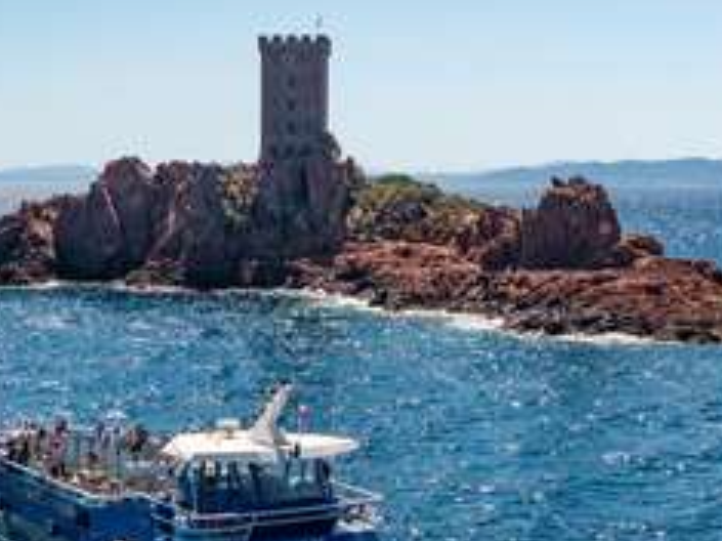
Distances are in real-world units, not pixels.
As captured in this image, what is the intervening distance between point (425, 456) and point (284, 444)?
2644cm

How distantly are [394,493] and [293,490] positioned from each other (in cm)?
1963

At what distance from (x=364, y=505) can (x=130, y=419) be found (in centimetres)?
3120

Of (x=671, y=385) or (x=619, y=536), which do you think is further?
(x=671, y=385)

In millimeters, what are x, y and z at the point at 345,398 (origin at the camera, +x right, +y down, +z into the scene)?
(-777, 6307, 74101)

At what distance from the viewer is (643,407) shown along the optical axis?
72.7m

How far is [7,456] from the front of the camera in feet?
136

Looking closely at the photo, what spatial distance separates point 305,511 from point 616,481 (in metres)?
25.0

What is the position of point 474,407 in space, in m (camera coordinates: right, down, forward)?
(5.42, 6.58, 72.39)

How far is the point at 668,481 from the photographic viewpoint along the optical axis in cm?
5754

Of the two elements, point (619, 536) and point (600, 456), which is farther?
point (600, 456)

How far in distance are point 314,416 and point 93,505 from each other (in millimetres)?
32703

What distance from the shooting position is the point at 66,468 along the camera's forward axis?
39550mm

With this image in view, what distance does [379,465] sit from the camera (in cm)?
5951

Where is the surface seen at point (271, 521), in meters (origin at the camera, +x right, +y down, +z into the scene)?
(-2.07, 5.82, 34.70)

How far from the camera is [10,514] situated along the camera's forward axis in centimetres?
4081

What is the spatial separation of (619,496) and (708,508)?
3356mm

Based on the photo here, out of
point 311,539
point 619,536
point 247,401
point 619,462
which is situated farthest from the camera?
point 247,401

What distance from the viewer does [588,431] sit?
2613 inches

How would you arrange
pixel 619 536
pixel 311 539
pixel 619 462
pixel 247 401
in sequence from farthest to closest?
pixel 247 401 > pixel 619 462 > pixel 619 536 > pixel 311 539

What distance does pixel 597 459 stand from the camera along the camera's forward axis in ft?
200

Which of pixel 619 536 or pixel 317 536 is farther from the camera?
pixel 619 536

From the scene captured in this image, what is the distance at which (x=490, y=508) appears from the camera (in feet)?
173
